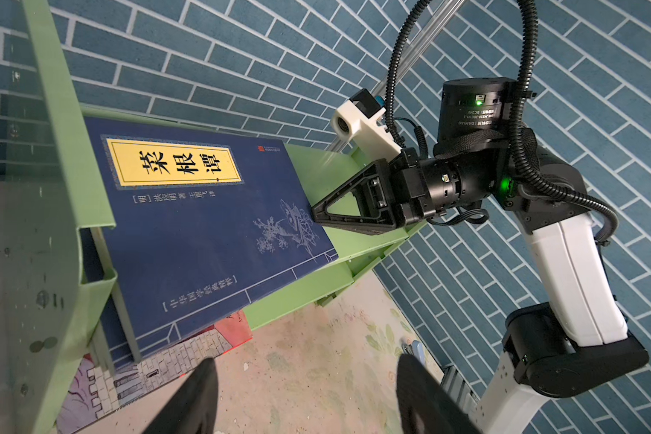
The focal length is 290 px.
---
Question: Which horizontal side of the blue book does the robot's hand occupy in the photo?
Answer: Right.

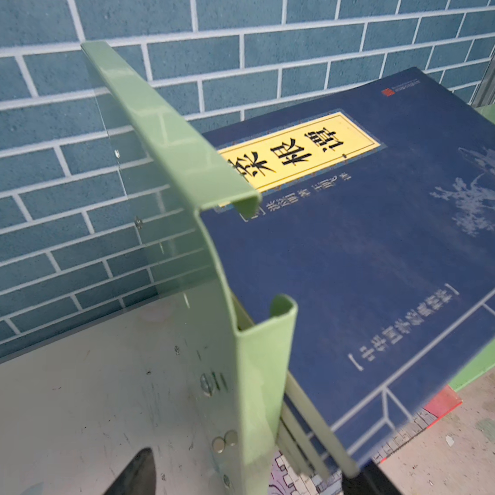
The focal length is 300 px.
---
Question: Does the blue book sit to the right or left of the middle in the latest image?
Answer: Right.

